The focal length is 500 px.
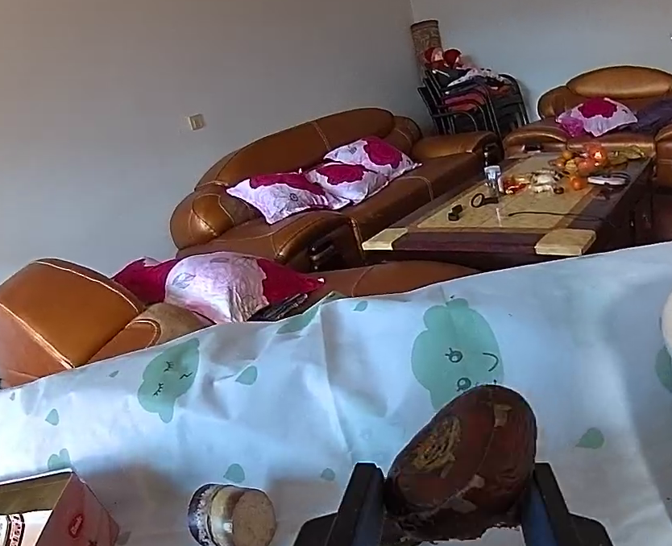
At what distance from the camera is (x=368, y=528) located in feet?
0.307

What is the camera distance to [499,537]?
177mm

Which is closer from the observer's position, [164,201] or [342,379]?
[342,379]

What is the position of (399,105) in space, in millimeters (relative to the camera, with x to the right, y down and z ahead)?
(489, -1459, 4119)

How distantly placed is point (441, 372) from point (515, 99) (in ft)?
13.776

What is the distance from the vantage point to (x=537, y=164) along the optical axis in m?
2.085

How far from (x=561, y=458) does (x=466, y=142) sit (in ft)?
11.448

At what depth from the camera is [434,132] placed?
13.662 ft

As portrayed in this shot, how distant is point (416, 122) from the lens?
13.386 ft

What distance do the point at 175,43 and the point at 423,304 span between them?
9.953 ft

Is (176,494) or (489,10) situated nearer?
(176,494)

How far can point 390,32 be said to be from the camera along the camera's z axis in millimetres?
4058

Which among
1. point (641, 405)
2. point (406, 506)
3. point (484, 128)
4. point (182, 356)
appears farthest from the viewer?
point (484, 128)

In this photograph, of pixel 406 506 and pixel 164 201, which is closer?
pixel 406 506

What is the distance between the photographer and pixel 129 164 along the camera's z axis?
8.412 feet

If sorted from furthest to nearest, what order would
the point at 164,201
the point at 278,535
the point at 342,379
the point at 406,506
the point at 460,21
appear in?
1. the point at 460,21
2. the point at 164,201
3. the point at 342,379
4. the point at 278,535
5. the point at 406,506

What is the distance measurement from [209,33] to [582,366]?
3246mm

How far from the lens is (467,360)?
238 millimetres

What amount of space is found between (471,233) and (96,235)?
6.402 ft

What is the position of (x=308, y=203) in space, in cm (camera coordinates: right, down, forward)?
(-14.6, -34.9, 247.4)

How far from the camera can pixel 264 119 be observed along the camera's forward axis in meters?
3.198

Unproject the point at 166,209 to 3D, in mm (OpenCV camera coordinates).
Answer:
(-987, -382, 2736)

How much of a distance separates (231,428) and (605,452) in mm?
195
